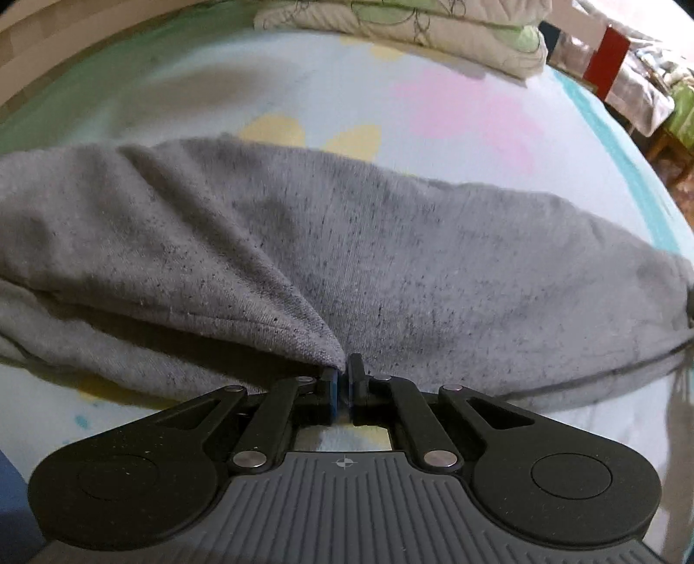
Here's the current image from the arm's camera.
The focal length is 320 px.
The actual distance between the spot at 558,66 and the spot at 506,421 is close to 52.1 inches.
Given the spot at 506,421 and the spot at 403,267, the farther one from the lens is the spot at 403,267.
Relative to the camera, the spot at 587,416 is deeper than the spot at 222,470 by 4.8 inches.
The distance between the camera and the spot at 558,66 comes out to 29.7 inches.
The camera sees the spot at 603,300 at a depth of 7.6 inches.
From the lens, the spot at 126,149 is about 6.9 inches away.
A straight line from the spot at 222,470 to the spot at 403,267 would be 5.6 inches long.
